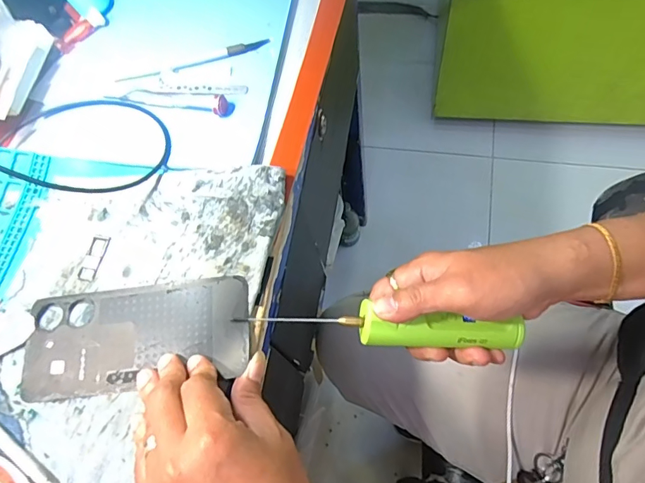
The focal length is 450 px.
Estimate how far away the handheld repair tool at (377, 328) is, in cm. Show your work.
Edge pixels: (267, 317), (517, 349)
True span across the view ≈ 18.6 cm
Apparent span = √((517 - 267)² + (349 - 317)²) = 252 px
Depth = focal length × true span / apparent span = 450 × 18.6 / 252 = 33.2 cm
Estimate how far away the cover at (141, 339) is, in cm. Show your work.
Edge pixels: (24, 355), (250, 328)
True span across the view ≈ 16.7 cm
Apparent span = √((250 - 24)² + (355 - 328)²) = 228 px
Depth = focal length × true span / apparent span = 450 × 16.7 / 228 = 33.0 cm
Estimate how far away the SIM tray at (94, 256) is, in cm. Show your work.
Edge pixels: (102, 237), (83, 281)
True span across the view ≈ 3.8 cm
Apparent span = √((102 - 83)² + (281 - 237)²) = 48 px
Depth = focal length × true span / apparent span = 450 × 3.8 / 48 = 35.6 cm
